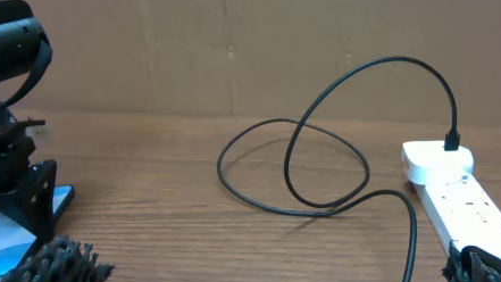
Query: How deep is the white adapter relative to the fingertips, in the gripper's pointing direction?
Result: 202 mm in the pointing direction.
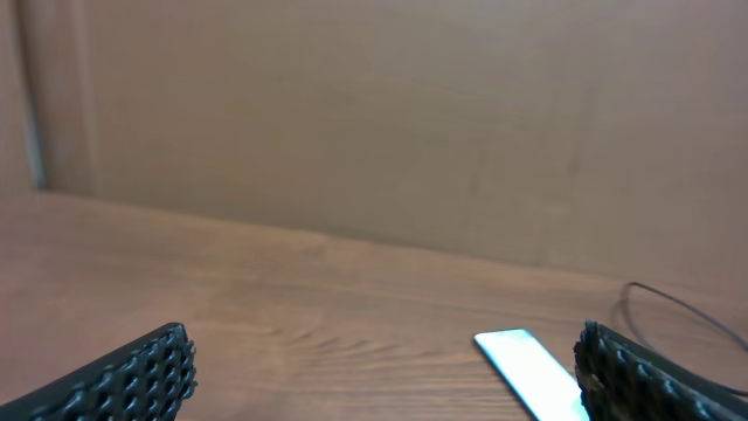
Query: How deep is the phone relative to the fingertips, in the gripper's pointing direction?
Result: 194 mm in the pointing direction.
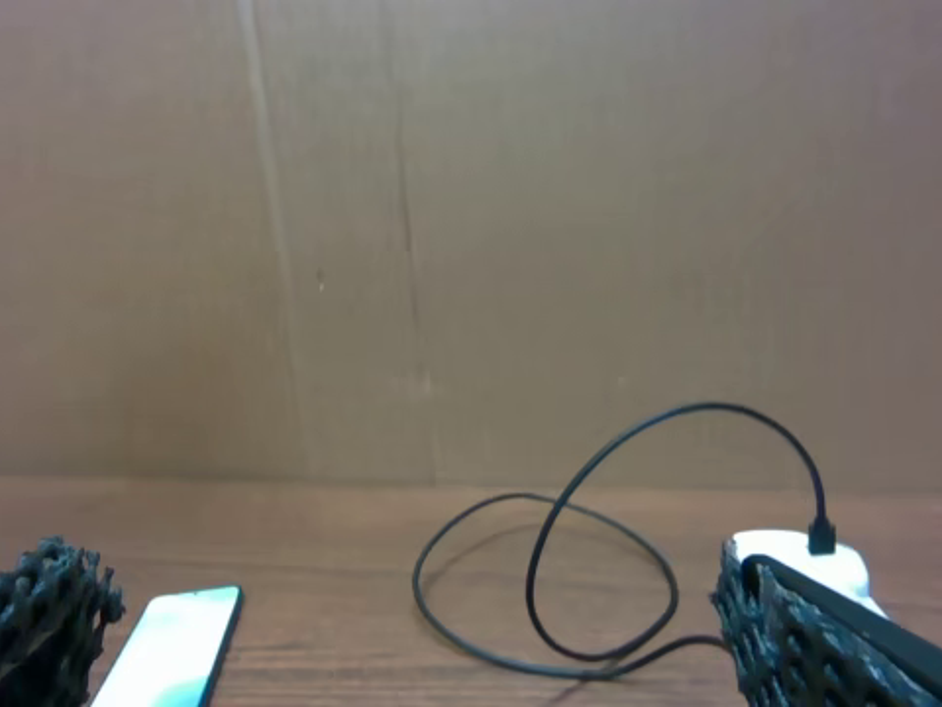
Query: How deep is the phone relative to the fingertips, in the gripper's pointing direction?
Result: 222 mm in the pointing direction.
